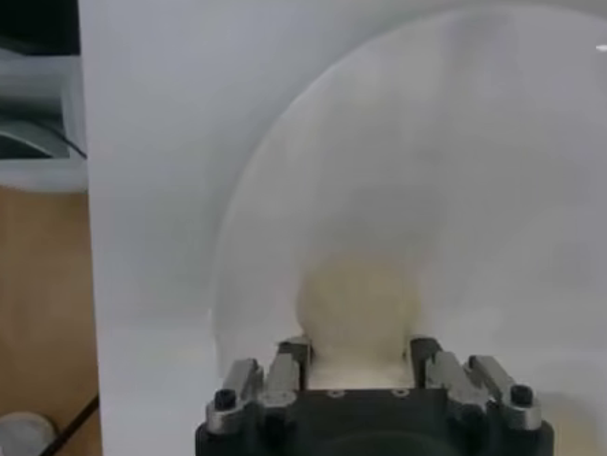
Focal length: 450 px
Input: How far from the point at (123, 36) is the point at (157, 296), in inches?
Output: 5.8 in.
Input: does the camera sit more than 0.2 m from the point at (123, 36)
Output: Yes.
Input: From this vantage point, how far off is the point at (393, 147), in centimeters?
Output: 24.5 cm.
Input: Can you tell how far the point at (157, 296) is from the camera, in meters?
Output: 0.267 m.
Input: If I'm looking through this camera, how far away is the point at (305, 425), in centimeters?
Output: 14.3 cm.
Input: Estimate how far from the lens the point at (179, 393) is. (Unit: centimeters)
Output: 26.7 cm.
